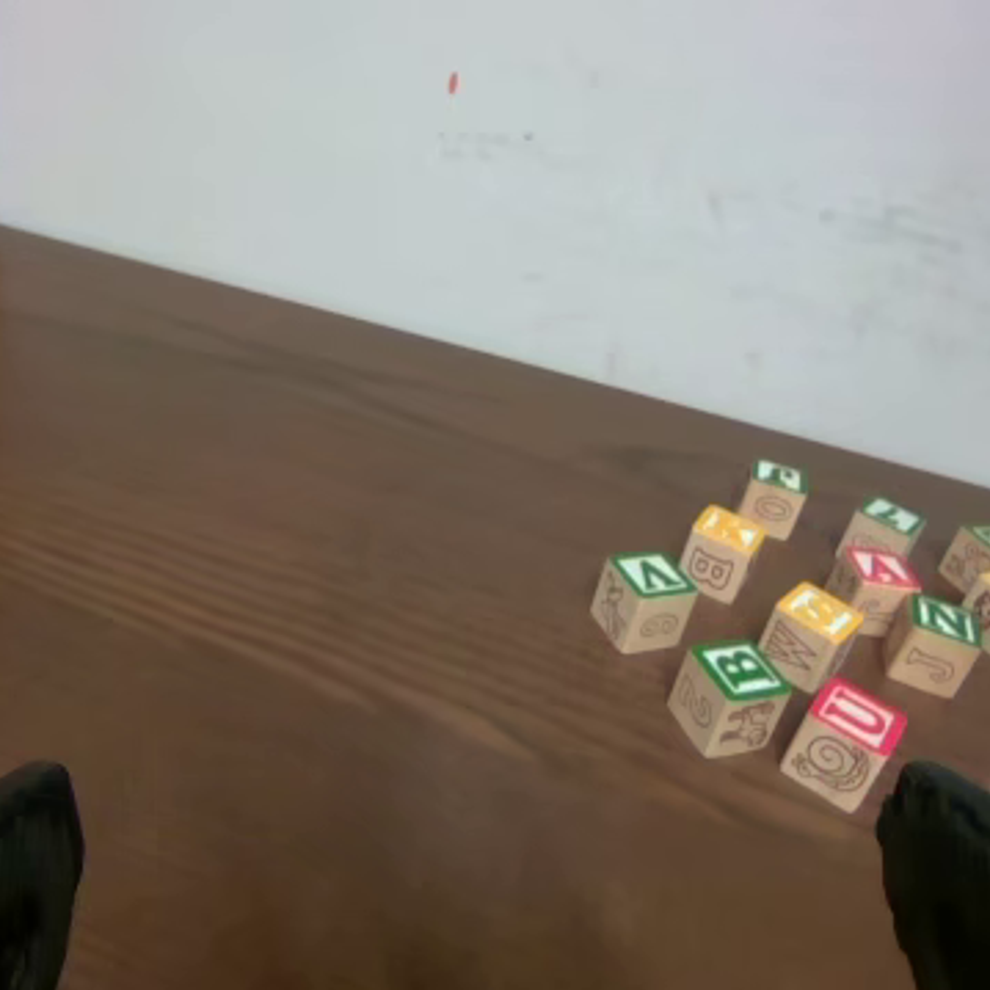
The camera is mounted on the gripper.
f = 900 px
fingertips to the wooden letter block near (847, 734) (mm) = 265
